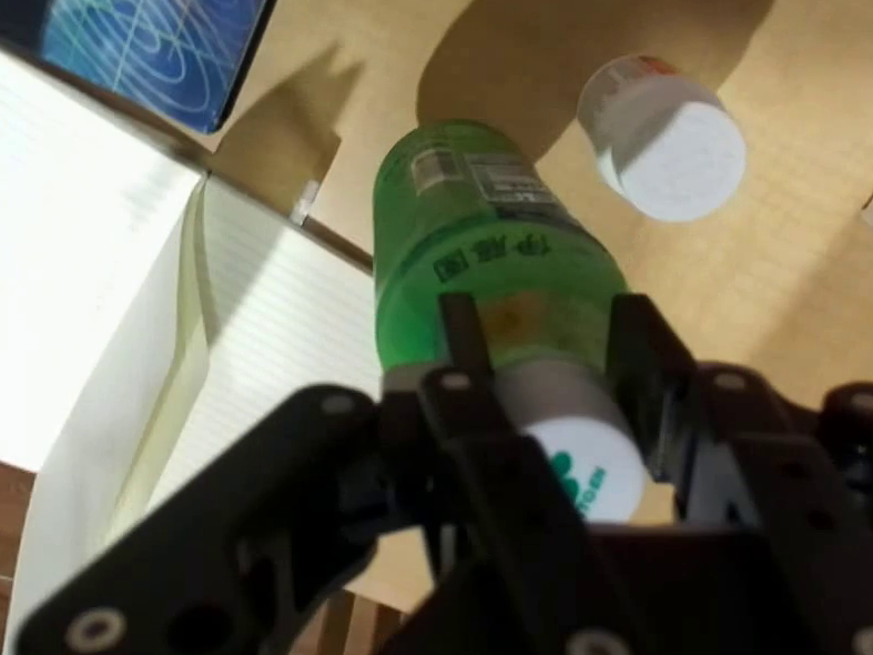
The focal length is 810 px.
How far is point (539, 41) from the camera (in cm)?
35.6
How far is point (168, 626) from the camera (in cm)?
8.1
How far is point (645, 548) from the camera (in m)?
0.10
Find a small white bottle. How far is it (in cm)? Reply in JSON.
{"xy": [661, 129], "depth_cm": 27.9}
